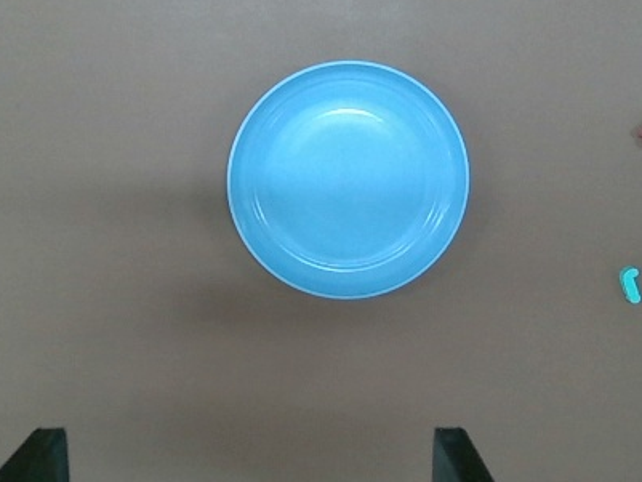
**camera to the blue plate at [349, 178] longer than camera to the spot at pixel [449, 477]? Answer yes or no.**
Yes.

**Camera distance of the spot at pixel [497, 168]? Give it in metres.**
0.534 m.

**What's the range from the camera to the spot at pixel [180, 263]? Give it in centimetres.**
54.3 cm.

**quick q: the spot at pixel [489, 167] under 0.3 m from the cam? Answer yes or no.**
No.

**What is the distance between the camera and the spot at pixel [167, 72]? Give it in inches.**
19.7 in.

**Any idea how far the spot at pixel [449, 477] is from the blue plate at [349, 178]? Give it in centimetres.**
39.9 cm.

